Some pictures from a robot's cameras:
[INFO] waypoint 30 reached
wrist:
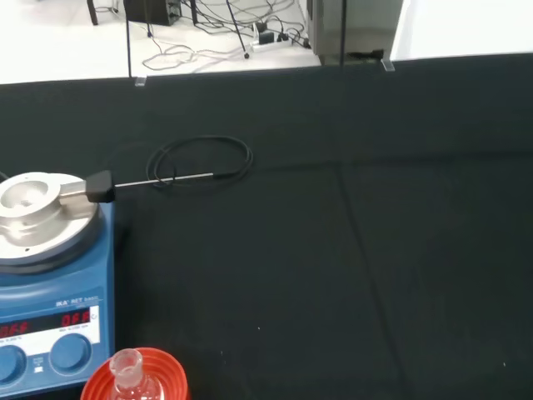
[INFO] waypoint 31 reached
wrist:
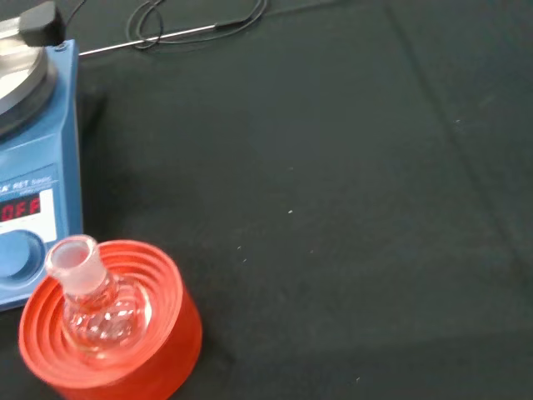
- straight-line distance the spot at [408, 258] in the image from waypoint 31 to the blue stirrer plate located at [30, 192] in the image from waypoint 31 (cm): 26.7
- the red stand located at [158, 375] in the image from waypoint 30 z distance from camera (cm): 48.2
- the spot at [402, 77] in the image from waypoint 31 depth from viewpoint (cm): 47.1
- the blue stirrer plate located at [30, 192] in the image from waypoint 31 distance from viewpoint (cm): 36.1
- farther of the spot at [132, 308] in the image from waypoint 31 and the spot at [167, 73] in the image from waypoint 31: spot at [167, 73] in the image from waypoint 31
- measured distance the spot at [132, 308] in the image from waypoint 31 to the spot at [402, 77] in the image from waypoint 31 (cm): 32.0
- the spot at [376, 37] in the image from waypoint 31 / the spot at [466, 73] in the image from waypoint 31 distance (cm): 10.2
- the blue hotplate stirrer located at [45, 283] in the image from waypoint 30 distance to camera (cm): 54.6
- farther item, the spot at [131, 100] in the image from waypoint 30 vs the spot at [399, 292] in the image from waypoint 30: spot at [131, 100] in the image from waypoint 30
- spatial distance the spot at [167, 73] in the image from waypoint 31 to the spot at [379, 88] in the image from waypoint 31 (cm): 21.5
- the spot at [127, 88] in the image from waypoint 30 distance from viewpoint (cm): 97.6
